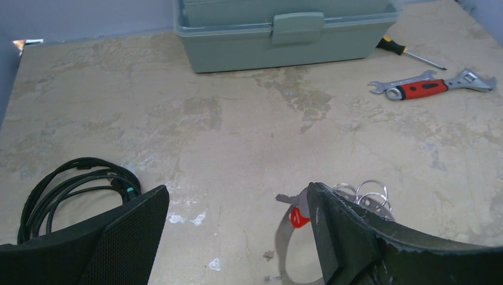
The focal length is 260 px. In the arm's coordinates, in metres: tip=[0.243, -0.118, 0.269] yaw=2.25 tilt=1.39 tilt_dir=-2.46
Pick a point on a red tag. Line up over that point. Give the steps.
Red tag: at (298, 225)
Going straight down, the gripper lands at: (244, 254)
Gap right in the picture ≈ 0.081 m
Gap up in the picture ≈ 0.040 m
Picture right, in the arm's axes = (cos(yaw), sin(yaw)) = (cos(2.25), sin(2.25)) = (-0.628, 0.778)
Picture up, in the arm's axes = (-sin(yaw), cos(yaw)) = (-0.778, -0.628)
Move = gap right × picture right + gap up × picture up = 0.081 × (-0.628, 0.778) + 0.040 × (-0.778, -0.628) = (-0.082, 0.038) m
New position = tip + move = (0.243, -0.118) + (-0.082, 0.038) = (0.161, -0.080) m
Distance to move = √((-0.082)² + 0.038²) = 0.090 m
Already lined up (within 0.02 m)? 0.090 ≥ 0.02, so no
